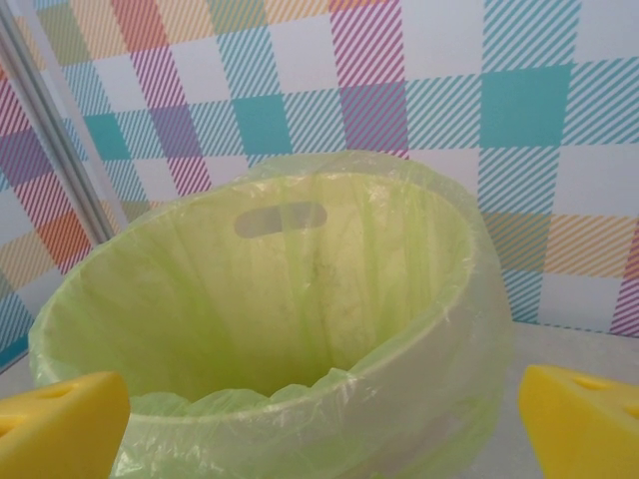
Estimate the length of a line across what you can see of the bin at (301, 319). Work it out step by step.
True size ≈ 25.5 cm
Opposite edges: (38, 315), (509, 315)
Size in the image = 509 - 38 = 471 px
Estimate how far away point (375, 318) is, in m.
0.393
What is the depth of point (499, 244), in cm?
53.5
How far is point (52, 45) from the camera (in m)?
0.678
